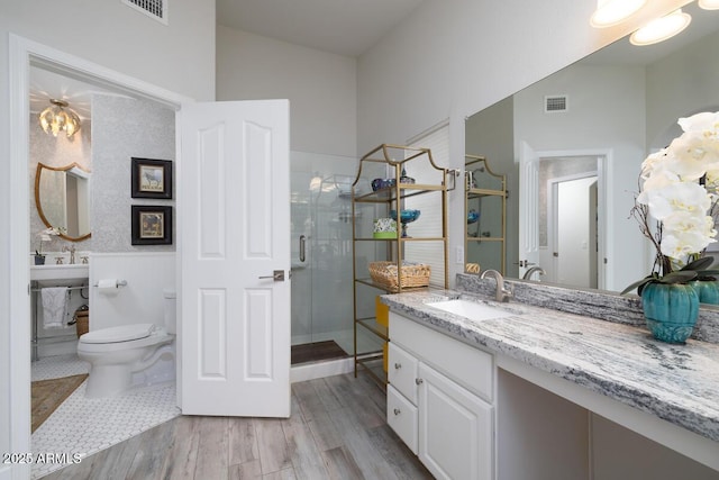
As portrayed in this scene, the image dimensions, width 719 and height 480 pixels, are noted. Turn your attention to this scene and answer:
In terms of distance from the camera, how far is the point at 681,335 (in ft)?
2.96

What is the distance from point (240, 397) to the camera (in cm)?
197

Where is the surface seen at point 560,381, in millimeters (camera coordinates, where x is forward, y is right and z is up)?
(850, 571, -403)

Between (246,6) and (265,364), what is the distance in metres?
2.83

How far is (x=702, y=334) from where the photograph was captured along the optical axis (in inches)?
37.4

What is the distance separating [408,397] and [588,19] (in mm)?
1898

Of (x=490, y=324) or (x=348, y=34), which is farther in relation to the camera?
(x=348, y=34)

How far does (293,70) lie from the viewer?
3.05 metres

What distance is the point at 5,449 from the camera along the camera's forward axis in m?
1.32

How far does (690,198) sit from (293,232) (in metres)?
2.63

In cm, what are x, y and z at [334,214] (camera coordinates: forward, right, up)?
(306, -26, 26)

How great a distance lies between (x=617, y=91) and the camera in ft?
3.91

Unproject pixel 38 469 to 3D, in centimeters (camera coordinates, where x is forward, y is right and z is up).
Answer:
(150, -161, -115)

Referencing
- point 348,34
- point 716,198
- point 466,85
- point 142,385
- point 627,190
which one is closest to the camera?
point 716,198

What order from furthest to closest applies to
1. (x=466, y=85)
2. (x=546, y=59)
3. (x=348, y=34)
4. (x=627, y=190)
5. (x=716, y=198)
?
(x=348, y=34) > (x=466, y=85) > (x=546, y=59) > (x=627, y=190) > (x=716, y=198)

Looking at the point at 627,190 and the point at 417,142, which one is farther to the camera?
the point at 417,142

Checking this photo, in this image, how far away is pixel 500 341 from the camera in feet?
3.24

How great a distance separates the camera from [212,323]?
6.47ft

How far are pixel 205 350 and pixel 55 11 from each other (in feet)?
6.39

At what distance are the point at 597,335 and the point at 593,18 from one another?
1220 millimetres

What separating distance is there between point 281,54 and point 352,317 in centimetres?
275

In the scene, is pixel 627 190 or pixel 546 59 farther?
pixel 546 59

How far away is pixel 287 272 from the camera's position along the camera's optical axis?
1.99 meters
